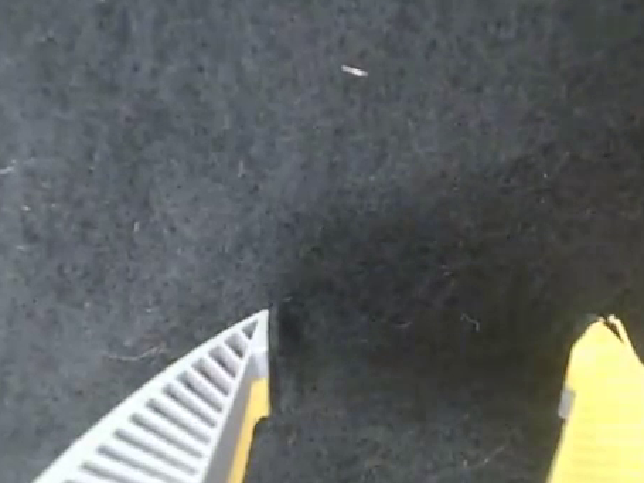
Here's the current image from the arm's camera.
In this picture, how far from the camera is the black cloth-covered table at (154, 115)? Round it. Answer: 11 cm.
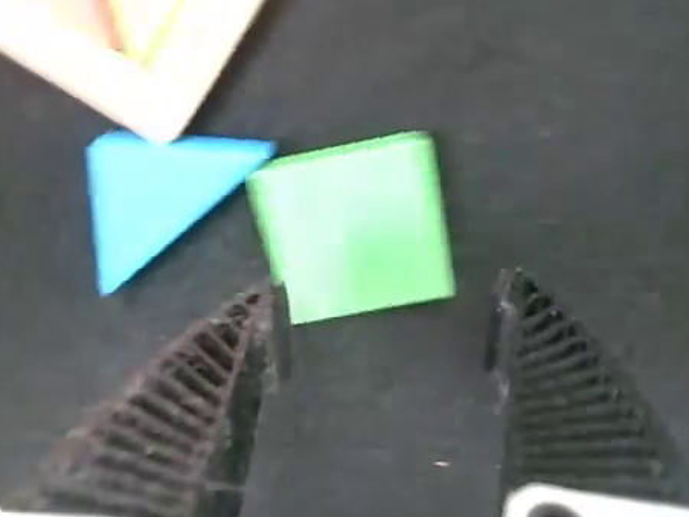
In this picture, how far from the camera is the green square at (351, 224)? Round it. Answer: 14 cm.
